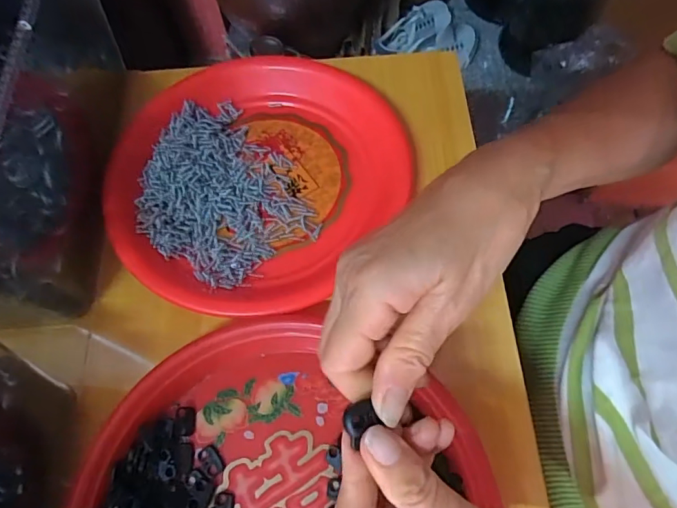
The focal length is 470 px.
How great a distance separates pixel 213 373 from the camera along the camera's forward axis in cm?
32.0

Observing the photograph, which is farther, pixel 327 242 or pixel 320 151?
pixel 320 151

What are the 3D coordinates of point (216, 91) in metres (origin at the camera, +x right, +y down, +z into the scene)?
(-0.107, -0.142, 0.411)

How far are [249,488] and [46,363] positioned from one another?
0.271 meters

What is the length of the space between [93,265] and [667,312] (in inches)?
14.82

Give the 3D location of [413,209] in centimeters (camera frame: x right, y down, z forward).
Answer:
(3.4, -2.0, 21.1)

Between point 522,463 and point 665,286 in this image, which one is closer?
point 665,286

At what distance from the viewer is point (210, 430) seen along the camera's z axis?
30.4 centimetres

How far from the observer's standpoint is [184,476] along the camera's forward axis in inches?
11.46

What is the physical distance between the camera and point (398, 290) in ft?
0.637

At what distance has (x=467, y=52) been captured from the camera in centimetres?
97.6

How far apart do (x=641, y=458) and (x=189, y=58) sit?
1.244m

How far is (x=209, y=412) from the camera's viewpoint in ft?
1.016

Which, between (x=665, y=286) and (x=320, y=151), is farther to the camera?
(x=320, y=151)

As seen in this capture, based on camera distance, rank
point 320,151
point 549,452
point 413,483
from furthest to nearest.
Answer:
1. point 320,151
2. point 549,452
3. point 413,483

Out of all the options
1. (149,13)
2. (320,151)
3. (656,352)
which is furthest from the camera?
(149,13)

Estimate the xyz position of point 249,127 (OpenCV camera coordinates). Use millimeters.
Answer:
(-77, -110, 407)

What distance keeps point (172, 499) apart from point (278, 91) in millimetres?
324

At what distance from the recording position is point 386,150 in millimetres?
375

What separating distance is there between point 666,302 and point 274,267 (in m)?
0.245

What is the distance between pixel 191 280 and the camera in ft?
1.108

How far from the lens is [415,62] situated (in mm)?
435

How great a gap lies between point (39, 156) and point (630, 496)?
0.423m
